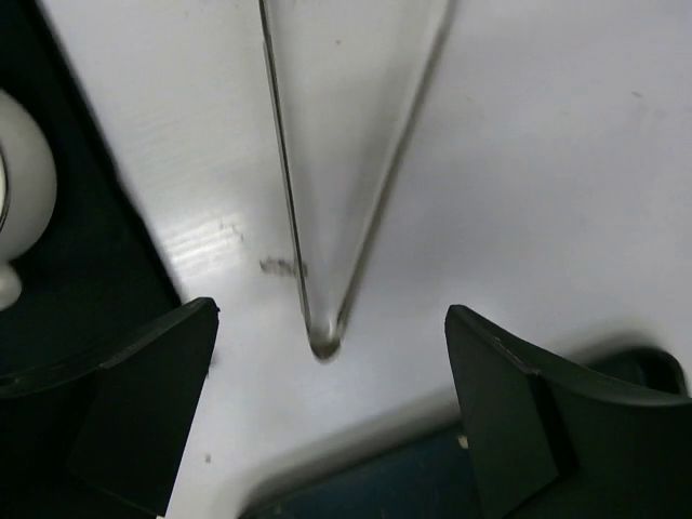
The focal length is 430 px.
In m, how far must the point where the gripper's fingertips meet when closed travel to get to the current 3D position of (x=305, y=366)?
0.148

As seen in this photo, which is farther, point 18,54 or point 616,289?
point 616,289

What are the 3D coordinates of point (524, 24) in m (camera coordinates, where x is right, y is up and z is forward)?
(0.109, 0.146, 0.257)

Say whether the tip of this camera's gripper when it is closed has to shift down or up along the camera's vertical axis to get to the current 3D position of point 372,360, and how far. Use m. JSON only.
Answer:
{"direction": "down", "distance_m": 0.050}

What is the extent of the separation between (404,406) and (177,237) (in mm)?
190

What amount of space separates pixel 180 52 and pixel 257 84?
0.153 feet

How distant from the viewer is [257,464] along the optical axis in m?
0.297

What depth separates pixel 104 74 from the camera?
0.787 ft

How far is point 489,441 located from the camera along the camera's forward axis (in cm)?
10.5

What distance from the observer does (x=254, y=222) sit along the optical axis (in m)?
0.264

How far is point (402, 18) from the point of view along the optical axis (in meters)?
0.249

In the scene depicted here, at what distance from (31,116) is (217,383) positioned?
0.190 metres

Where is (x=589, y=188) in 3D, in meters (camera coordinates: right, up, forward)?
(0.163, 0.050, 0.281)

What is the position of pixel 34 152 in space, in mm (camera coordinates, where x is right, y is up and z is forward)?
(-161, 57, 217)

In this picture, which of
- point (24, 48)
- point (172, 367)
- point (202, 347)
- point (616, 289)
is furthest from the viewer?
point (616, 289)

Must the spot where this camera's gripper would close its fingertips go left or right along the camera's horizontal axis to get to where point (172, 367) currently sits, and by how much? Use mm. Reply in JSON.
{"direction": "left", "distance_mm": 41}

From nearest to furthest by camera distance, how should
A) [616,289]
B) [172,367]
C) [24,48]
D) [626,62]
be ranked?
[172,367], [24,48], [626,62], [616,289]

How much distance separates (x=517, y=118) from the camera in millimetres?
268

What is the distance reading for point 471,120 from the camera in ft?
0.870

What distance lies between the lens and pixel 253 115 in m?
0.252

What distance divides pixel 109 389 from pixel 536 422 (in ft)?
0.275

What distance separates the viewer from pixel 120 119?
245 millimetres

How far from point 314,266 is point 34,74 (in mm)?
187

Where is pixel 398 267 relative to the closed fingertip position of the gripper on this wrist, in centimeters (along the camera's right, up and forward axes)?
(4.0, 1.4, 13.0)

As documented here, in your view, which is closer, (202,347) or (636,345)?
(202,347)

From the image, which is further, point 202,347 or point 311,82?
point 311,82

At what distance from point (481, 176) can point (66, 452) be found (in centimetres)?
25.7
